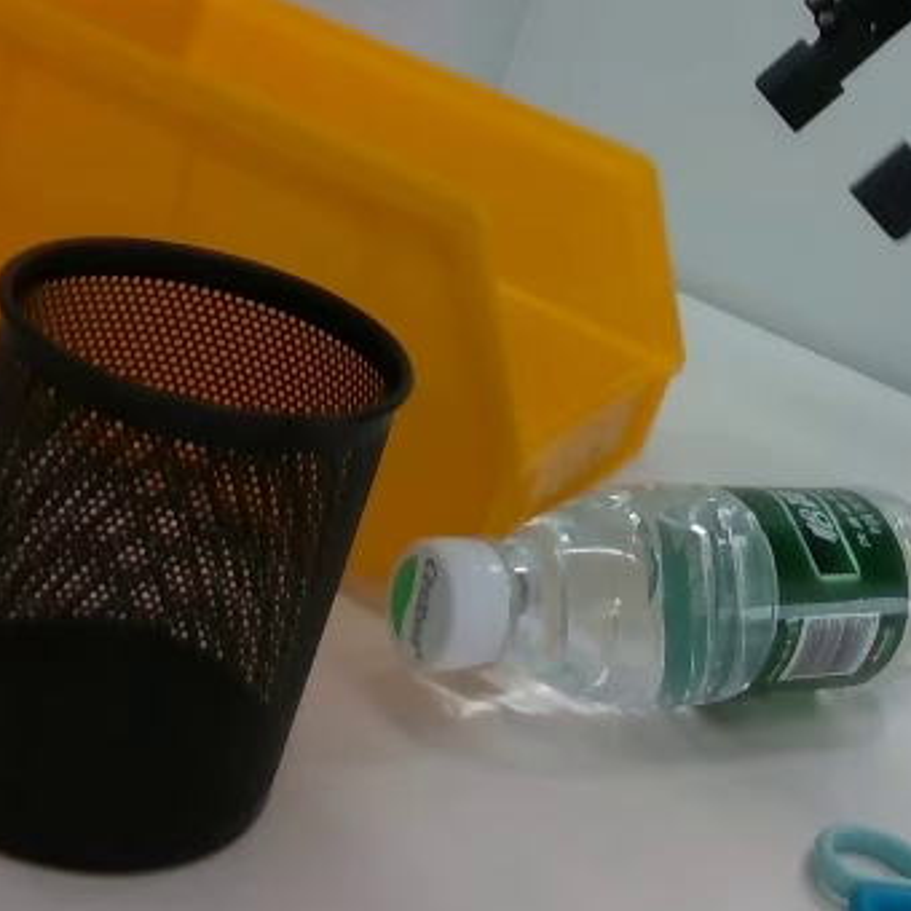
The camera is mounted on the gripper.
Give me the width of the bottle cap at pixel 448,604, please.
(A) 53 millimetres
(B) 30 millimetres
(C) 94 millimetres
B
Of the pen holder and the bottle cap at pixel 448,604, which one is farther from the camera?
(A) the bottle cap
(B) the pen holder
A
